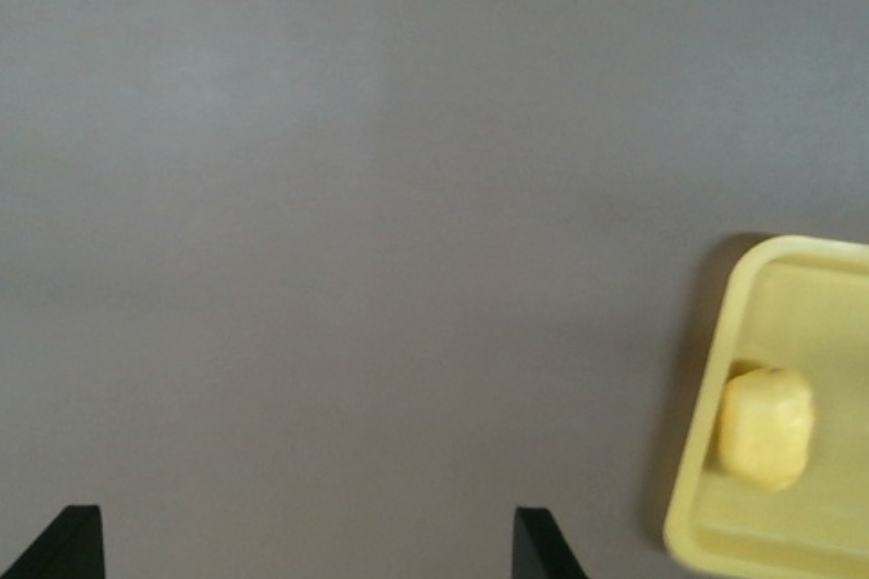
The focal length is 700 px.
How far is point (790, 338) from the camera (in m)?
0.495
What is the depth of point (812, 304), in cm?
48.8
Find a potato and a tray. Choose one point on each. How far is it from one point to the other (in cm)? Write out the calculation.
Potato: pixel (767, 427), depth: about 47.1 cm
Tray: pixel (851, 302), depth: about 48.4 cm
Offset across the image: about 10.8 cm
Depth offset = 48.4 - 47.1 = 1.3 cm
Distance = sqrt(offset across the image^2 + depth offset^2) = sqrt(10.8^2 + 1.3^2) = 10.9 cm
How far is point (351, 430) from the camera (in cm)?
57.4
